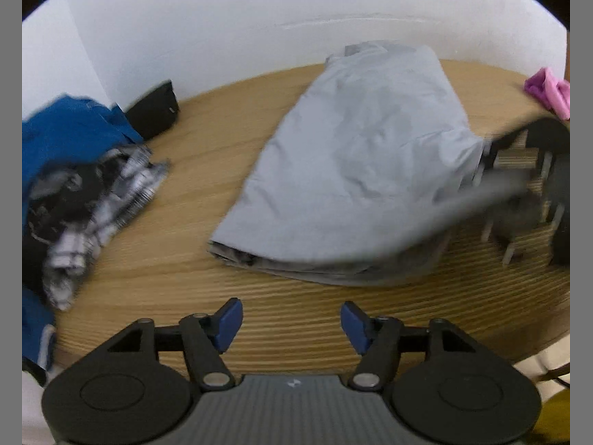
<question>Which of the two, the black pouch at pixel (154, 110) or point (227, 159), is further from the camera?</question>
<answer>The black pouch at pixel (154, 110), I'd say.</answer>
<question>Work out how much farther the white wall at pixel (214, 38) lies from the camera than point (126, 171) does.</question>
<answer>It's 8 in farther away.</answer>
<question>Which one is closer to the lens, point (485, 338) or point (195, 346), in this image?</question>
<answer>Should be point (195, 346).</answer>
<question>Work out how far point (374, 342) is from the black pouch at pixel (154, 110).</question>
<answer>Somewhere around 29 in.</answer>
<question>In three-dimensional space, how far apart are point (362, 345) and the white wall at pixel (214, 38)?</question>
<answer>I'd say 34 in.</answer>
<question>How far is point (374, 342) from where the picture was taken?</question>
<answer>It's 3 in away.</answer>
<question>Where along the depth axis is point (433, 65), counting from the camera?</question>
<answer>Around 13 in.</answer>
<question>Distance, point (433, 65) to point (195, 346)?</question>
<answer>The distance is about 21 in.</answer>
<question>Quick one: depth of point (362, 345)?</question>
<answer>Somewhere near 4 in.</answer>
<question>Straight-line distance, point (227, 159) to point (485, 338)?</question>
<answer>Best guess: 17 in.</answer>
